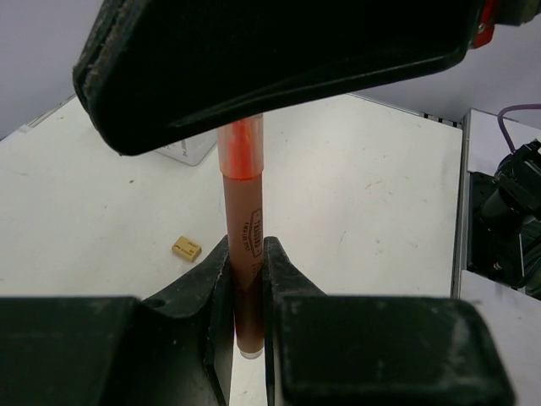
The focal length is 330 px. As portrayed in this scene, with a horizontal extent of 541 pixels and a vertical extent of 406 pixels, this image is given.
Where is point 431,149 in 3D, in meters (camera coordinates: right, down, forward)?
(0.308, -0.104, 0.606)

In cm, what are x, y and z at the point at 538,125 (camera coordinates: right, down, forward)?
(55.1, -16.1, 65.8)

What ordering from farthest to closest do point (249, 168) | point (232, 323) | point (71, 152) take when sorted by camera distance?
point (71, 152), point (232, 323), point (249, 168)

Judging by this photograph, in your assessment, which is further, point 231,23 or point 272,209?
point 272,209

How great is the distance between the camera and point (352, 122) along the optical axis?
2.081 ft

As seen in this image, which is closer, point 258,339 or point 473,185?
point 258,339

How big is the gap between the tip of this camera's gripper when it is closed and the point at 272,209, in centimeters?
34.7

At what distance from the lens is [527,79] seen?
0.606 meters

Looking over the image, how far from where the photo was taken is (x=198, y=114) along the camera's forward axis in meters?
0.069

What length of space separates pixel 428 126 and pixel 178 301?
68.8 centimetres

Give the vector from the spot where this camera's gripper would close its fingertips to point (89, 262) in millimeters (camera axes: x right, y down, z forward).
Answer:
(-219, 56, 273)

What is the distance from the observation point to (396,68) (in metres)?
0.078

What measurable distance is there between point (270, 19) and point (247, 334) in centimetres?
9.8

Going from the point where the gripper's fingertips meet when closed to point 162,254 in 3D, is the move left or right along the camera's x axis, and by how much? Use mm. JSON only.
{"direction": "left", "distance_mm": 129}

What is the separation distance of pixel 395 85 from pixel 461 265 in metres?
0.411

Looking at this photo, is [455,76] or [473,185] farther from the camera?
[455,76]

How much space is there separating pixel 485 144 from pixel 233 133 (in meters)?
0.688

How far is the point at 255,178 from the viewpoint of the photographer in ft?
0.304

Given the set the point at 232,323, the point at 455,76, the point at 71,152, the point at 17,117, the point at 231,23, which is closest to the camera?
the point at 231,23

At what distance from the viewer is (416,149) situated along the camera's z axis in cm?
60.3

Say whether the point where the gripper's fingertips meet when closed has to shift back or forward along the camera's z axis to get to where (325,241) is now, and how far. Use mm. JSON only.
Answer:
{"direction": "forward", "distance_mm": 320}

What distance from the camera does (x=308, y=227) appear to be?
0.482 meters

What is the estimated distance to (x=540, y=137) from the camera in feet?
2.113

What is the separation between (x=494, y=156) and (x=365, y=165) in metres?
0.250

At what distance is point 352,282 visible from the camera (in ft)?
1.427

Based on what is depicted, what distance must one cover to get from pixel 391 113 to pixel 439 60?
0.640 m

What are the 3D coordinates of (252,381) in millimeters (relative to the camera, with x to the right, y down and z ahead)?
(-13, 190, 356)
